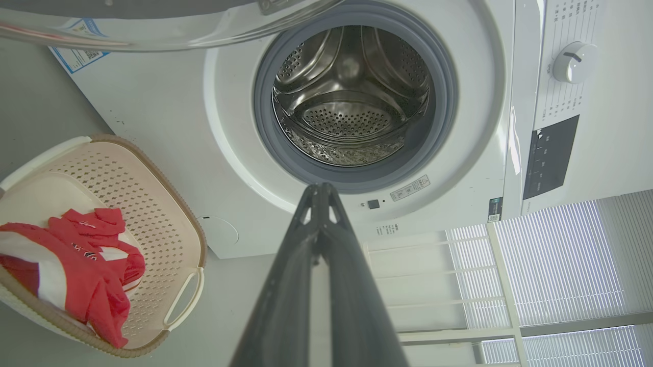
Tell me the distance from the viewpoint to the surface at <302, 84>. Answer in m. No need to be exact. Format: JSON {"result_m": 0.80}
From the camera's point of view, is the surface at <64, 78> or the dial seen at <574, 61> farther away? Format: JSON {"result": "surface at <64, 78>"}
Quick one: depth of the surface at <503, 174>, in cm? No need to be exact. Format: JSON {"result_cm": 46}
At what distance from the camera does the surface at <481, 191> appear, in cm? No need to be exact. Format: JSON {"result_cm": 48}
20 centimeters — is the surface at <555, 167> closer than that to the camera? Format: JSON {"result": false}
